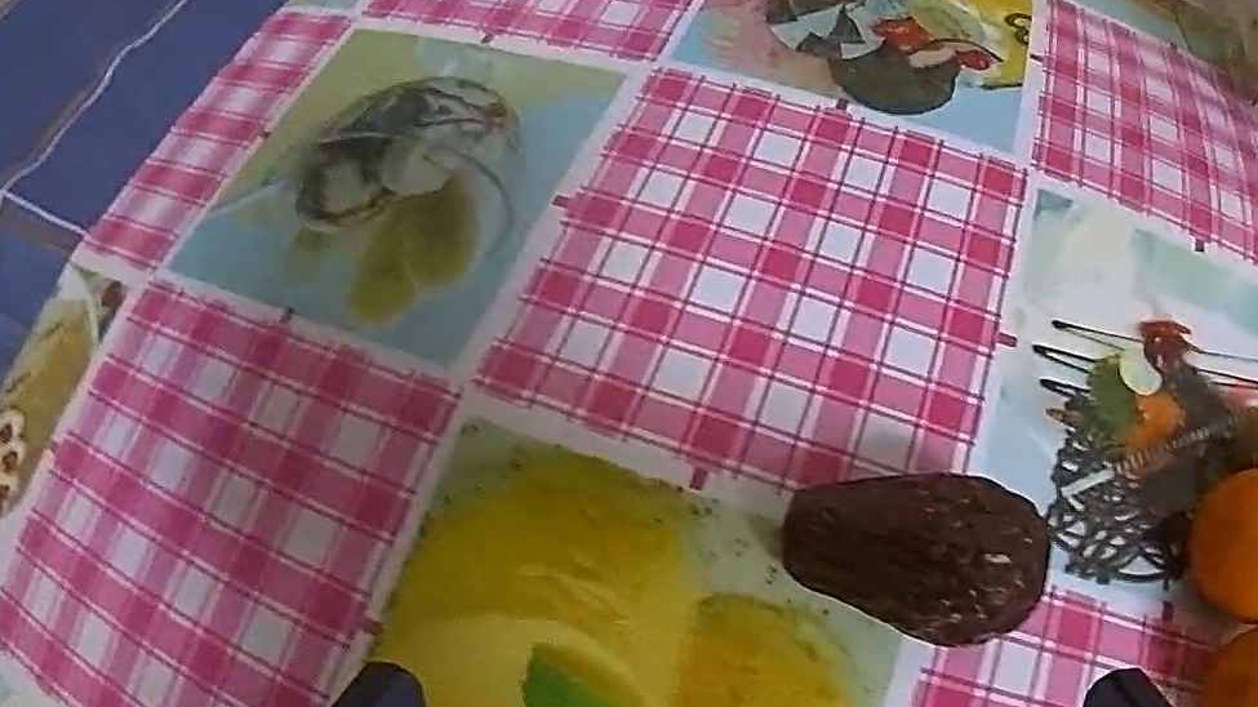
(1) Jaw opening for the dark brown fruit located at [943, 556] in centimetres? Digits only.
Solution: 3.4
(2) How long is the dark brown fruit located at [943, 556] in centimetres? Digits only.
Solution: 5.5
